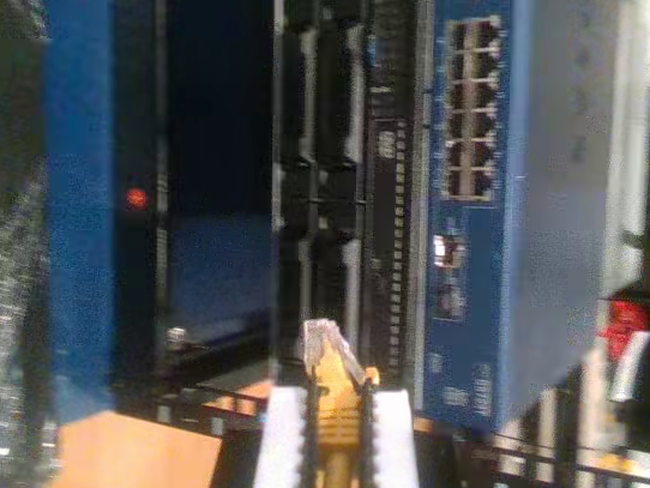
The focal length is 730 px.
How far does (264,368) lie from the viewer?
1.928 feet

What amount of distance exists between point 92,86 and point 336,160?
15.9 centimetres

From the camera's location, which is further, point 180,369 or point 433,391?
point 180,369

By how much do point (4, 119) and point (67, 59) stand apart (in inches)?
2.40

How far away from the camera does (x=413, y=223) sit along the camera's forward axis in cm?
36.8

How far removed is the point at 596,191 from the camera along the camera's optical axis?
0.497 meters

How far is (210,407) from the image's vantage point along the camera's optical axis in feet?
1.558

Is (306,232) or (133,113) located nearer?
(306,232)

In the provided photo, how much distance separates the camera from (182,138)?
0.497 metres

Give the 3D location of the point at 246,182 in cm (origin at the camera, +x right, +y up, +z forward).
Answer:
(-6.0, 4.7, 56.1)

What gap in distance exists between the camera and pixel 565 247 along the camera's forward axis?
1.434 ft

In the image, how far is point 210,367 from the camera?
541 mm

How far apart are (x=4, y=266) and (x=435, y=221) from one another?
0.735 ft

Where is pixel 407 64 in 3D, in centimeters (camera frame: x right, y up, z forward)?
(4.1, 9.0, 36.4)

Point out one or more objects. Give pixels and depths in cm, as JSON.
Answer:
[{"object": "blue switch", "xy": [517, 202], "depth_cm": 35.8}]

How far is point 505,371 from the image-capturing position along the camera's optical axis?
0.356 meters

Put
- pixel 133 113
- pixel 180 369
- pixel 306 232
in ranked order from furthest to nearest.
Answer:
pixel 180 369, pixel 133 113, pixel 306 232

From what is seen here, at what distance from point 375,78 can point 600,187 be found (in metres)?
0.218
